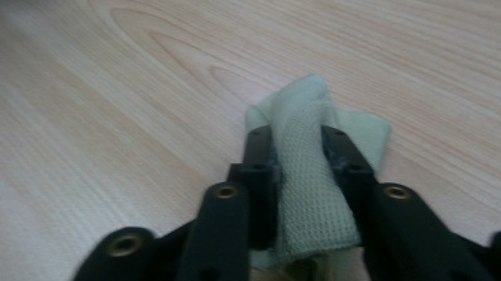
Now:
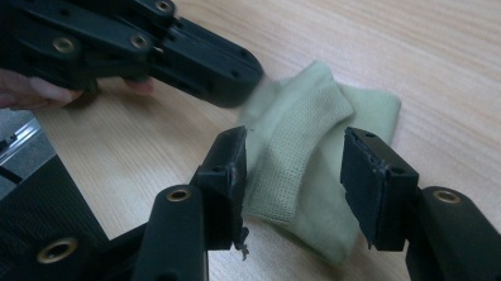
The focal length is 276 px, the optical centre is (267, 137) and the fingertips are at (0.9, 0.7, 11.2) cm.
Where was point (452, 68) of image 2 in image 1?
[437, 93]
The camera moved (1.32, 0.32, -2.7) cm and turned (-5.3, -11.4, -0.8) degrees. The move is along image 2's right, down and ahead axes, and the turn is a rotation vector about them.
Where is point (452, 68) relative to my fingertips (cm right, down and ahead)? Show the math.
In image 1: (437, 93)
Lens distortion: small
With the camera's turn undone = (437, 93) rotated by (5.3, 11.4, 0.8) degrees = (531, 60)
Shift in x = 531 - 452 = 79 px
Pixels from centre = 531 - 267 = 264 px
Depth = (focal length * move right - pixels from centre * move ahead) / shift = (276 * 1.32 - 264 * (-2.7)) / 79 = (364.32 - (-712.8)) / 79 = 1077.12 / 79 = 13.6 cm
Right of the camera = (x - centre x) * depth / focal length = (452 - 267) * 13.6 / 276 = 9.1 cm
Down from the camera = (y - centre y) * depth / focal length = (68 - 137) * 13.6 / 276 = -3.4 cm
From the fingertips = (right, down, depth) - fingertips = (9.1, -3.4, 13.6) - (0.9, 0.7, 11.2) = (8.2, -4.1, 2.4) cm
Between the fingers? no
